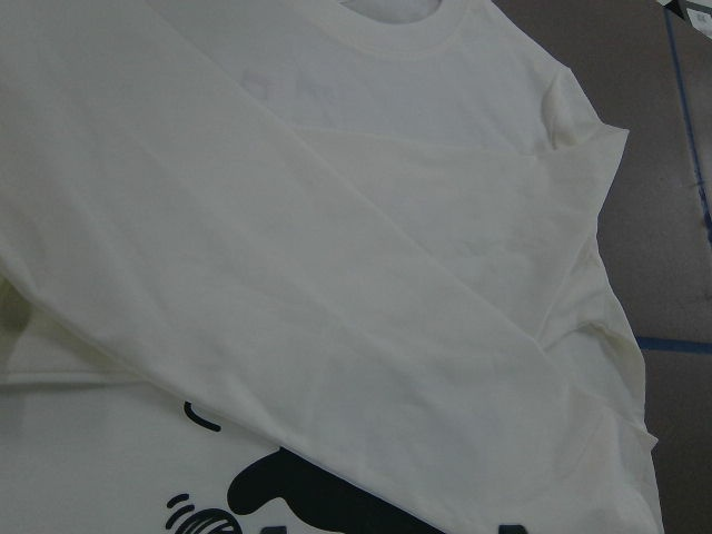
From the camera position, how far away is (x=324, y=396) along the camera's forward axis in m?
0.26

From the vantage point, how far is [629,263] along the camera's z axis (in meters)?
0.43

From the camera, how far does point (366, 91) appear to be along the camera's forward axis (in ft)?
1.06

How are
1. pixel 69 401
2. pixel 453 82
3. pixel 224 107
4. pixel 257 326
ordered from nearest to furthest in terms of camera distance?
pixel 69 401 < pixel 257 326 < pixel 224 107 < pixel 453 82

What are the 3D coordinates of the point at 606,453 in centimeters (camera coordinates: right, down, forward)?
(17.1, 12.5, 35.3)

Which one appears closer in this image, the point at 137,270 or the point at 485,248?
the point at 137,270

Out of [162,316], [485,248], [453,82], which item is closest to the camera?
[162,316]

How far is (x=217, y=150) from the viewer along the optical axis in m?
0.26

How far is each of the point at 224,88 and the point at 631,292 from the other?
35.1 cm

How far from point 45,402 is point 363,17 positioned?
0.941 ft

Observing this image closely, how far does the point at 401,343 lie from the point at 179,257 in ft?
0.41

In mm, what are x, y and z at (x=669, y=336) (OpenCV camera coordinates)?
(265, 56, 438)

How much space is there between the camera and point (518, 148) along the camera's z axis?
393 mm

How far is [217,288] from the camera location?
24.3 centimetres

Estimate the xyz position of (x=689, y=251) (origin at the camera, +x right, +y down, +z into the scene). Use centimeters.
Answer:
(31.7, -1.7, 49.2)

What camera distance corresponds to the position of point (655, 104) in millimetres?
531

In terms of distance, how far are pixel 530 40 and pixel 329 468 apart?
37.9 cm

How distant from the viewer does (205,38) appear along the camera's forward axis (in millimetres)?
274

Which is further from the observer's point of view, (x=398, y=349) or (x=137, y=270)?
(x=398, y=349)

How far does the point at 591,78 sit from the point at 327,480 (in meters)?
0.42

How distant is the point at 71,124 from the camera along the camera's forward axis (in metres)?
0.23

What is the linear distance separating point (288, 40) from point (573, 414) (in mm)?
300
